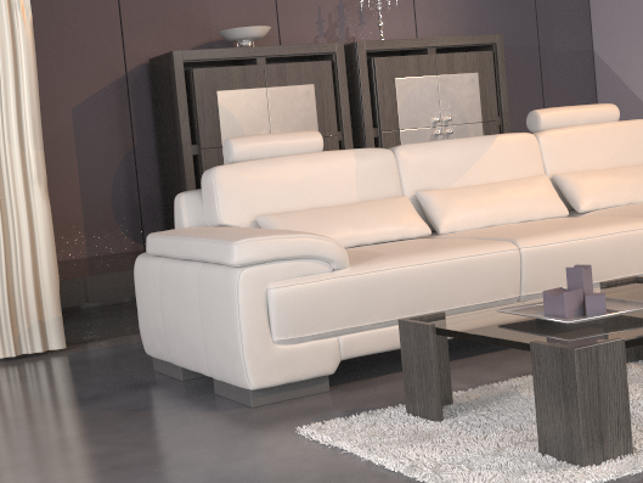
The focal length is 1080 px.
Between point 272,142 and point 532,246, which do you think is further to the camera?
point 272,142

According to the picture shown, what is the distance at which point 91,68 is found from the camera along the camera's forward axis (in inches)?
232

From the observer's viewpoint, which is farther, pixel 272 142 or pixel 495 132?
pixel 495 132

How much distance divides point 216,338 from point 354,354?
0.45 m

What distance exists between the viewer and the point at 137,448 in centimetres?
299

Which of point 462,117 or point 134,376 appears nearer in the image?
point 134,376

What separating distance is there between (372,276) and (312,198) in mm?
735

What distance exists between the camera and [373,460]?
2.66 meters

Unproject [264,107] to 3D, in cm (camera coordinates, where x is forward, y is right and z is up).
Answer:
(597, -32, 74)

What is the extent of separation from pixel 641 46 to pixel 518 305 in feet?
15.8

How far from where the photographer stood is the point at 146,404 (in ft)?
11.6

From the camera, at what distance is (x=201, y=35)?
621cm

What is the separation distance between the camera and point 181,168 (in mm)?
5796

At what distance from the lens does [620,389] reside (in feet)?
8.30

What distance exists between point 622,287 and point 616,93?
4515 mm

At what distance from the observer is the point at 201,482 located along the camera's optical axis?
8.64 ft

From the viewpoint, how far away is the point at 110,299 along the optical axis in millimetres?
4943

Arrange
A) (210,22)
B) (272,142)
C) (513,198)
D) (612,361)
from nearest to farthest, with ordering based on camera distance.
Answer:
(612,361) → (272,142) → (513,198) → (210,22)

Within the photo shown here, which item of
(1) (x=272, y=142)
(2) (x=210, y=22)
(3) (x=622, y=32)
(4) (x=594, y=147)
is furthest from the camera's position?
(3) (x=622, y=32)

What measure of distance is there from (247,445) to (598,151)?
2.59 metres

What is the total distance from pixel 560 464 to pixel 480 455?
0.19 metres

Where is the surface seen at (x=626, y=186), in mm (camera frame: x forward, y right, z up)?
(4732, 1304, 236)

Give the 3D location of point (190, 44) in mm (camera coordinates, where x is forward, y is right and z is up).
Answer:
(6182, -761, 1142)
